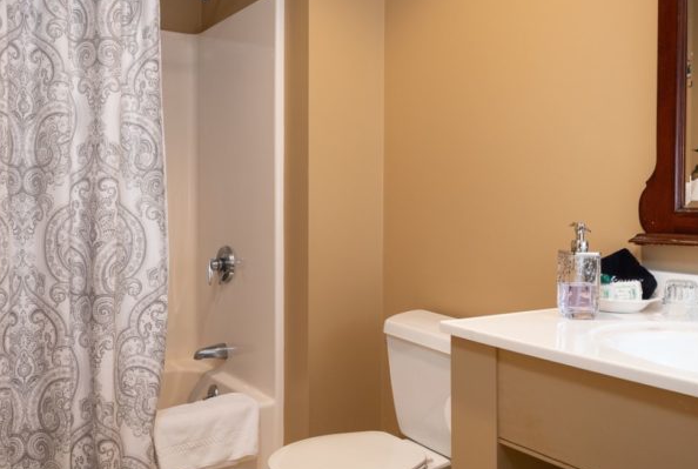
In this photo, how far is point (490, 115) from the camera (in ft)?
6.42

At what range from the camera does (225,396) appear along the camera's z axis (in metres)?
2.31

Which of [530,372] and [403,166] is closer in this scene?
[530,372]

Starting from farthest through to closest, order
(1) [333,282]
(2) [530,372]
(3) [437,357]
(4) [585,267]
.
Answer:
(1) [333,282]
(3) [437,357]
(4) [585,267]
(2) [530,372]

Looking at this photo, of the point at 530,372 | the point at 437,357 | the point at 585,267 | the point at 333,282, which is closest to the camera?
the point at 530,372

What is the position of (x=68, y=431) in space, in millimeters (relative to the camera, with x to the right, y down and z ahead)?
(-800, 564, 1902)

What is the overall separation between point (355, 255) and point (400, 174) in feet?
1.08

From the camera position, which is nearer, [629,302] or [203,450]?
[629,302]

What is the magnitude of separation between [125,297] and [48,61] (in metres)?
0.71

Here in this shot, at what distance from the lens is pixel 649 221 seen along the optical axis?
1507 millimetres

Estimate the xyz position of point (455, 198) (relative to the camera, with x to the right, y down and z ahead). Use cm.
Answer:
(34, -12, 210)

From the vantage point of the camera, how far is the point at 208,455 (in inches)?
84.7

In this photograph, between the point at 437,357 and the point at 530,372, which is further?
the point at 437,357

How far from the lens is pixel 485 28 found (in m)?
1.96

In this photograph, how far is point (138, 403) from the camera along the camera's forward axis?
6.55 ft

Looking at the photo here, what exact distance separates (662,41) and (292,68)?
1238 millimetres

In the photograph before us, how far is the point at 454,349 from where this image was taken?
133 cm

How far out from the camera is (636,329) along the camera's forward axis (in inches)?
51.7

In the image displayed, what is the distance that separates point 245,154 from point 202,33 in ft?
2.52

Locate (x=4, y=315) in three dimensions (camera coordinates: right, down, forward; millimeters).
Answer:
(-934, 220, 1806)

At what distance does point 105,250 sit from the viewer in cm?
193

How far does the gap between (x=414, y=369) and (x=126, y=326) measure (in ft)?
2.83

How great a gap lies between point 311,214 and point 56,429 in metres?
1.00
